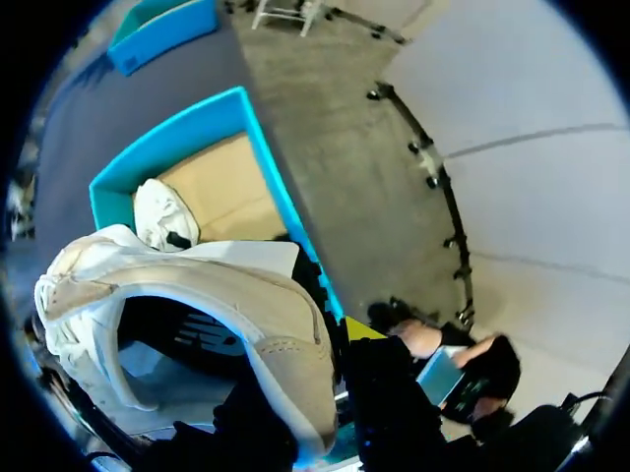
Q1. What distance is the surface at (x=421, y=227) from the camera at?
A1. 142.4 centimetres

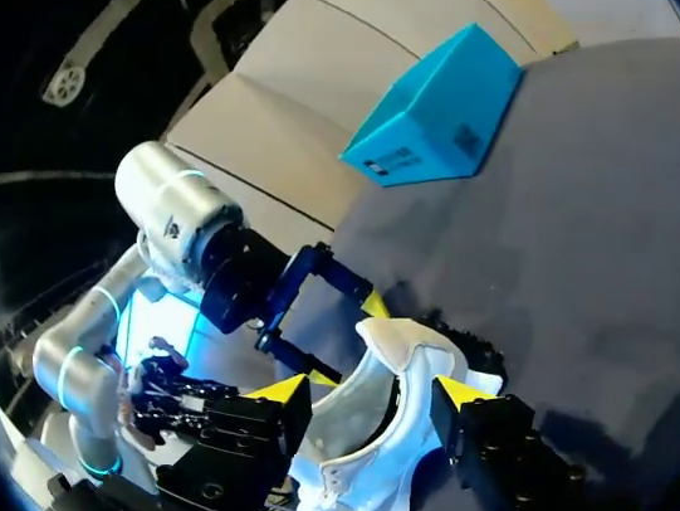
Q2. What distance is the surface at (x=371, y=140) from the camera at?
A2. 44.4 centimetres

